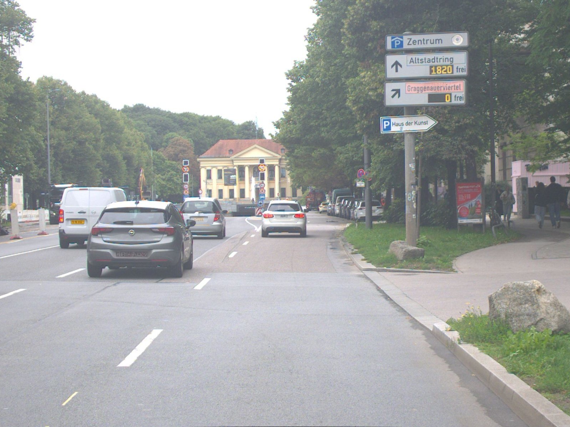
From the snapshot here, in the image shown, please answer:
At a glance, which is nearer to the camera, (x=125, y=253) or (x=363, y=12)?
(x=125, y=253)

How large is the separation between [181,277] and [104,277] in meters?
1.44

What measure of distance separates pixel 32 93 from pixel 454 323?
5266cm

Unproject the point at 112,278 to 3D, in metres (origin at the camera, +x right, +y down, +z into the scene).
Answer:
(-3.39, 1.26, 23.99)

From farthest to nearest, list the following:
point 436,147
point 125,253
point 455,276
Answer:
point 436,147 → point 455,276 → point 125,253

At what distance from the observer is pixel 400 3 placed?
115 feet

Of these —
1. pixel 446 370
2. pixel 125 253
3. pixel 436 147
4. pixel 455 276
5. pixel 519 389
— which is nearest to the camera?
pixel 519 389

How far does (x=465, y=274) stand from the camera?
23931mm

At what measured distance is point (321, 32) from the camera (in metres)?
52.8

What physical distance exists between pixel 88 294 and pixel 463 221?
81.1ft

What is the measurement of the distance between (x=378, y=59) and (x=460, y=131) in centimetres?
1211

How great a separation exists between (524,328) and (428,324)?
3.58 m

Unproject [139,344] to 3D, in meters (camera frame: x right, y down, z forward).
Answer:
(-1.54, 1.38, 12.90)

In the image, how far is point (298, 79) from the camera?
173ft

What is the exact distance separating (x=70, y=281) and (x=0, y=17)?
143 ft

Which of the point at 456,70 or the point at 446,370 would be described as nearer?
the point at 446,370

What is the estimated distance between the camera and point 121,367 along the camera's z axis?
1109cm

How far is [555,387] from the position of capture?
868 cm

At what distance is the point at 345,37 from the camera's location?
42.9 metres

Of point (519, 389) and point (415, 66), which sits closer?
point (519, 389)

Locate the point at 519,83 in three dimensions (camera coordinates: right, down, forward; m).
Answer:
(8.05, -4.46, 41.91)

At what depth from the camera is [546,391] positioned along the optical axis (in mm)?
8659

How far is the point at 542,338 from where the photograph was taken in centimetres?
1036
